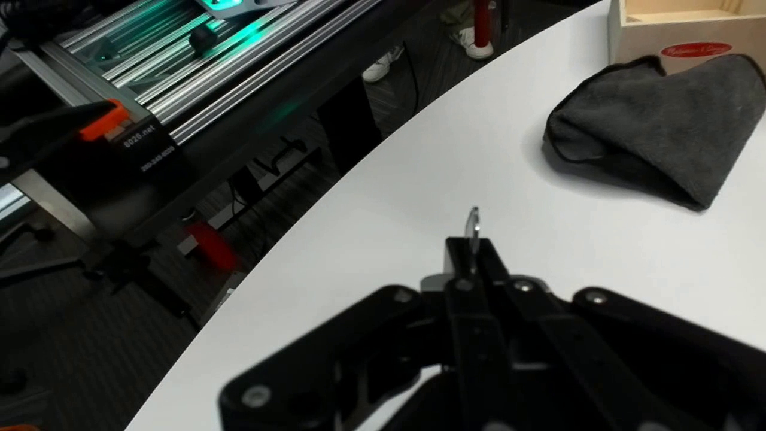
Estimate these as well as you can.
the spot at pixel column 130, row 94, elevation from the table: 12.9cm
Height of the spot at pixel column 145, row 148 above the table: 11.2cm
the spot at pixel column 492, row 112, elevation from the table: 0.0cm
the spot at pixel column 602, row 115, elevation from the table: 4.2cm
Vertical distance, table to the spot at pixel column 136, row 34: 12.6cm
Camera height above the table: 30.1cm
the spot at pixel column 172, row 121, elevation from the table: 11.5cm
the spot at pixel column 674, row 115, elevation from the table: 4.4cm
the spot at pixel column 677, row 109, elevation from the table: 4.5cm
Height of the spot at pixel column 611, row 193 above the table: 0.0cm
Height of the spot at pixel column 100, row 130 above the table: 13.3cm
